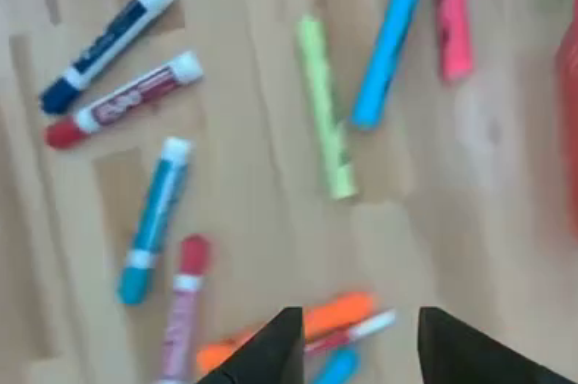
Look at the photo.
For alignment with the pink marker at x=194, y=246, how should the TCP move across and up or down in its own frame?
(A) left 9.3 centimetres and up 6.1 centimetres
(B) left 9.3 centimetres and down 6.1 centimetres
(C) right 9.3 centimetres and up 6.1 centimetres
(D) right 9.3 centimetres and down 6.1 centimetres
(B) left 9.3 centimetres and down 6.1 centimetres
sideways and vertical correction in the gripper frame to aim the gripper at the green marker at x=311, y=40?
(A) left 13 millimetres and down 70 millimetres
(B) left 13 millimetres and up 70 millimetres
(B) left 13 millimetres and up 70 millimetres
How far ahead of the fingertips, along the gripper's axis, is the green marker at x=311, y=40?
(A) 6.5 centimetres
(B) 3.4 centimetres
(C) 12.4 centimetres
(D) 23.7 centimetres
(D) 23.7 centimetres
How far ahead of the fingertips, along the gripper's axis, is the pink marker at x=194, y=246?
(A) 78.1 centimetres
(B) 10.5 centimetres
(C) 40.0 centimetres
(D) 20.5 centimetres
(D) 20.5 centimetres
